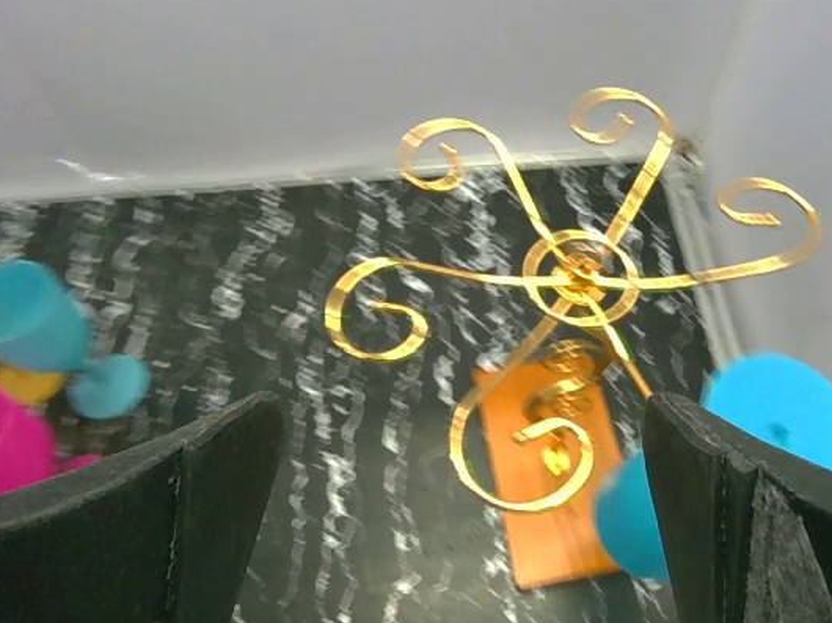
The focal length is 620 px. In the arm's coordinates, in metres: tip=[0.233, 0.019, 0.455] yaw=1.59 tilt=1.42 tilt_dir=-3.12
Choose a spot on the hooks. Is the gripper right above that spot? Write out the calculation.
Hooks: at (573, 273)
Where the gripper would land: (502, 617)
Error right in the image ≈ 0.046 m
Error up in the image ≈ 0.122 m
Image right, in the arm's axes = (cos(yaw), sin(yaw)) = (cos(1.59), sin(1.59)) = (-0.019, 1.000)
Image up, in the arm's axes = (-sin(yaw), cos(yaw)) = (-1.000, -0.019)
Move = error right · image right + error up · image up = 0.046 · (-0.019, 1.000) + 0.122 · (-1.000, -0.019) = (-0.123, 0.044) m
New position = tip + move = (0.233, 0.019) + (-0.123, 0.044) = (0.110, 0.063) m
Length of the move = √((-0.123)² + 0.044²) = 0.131 m
Lined up (within 0.02 m)? 0.131 ≥ 0.02, so no
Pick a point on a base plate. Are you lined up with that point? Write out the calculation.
Base plate: at (534, 524)
Where the gripper would land: (502, 617)
Error right in the image ≈ 0.031 m
Error up in the image ≈ 0.072 m
Image right, in the arm's axes = (cos(yaw), sin(yaw)) = (cos(1.59), sin(1.59)) = (-0.019, 1.000)
Image up, in the arm's axes = (-sin(yaw), cos(yaw)) = (-1.000, -0.019)
Move = error right · image right + error up · image up = 0.031 · (-0.019, 1.000) + 0.072 · (-1.000, -0.019) = (-0.073, 0.030) m
New position = tip + move = (0.233, 0.019) + (-0.073, 0.030) = (0.160, 0.049) m
Length of the move = √((-0.073)² + 0.030²) = 0.079 m
Lined up (within 0.02 m)? 0.079 ≥ 0.02, so no
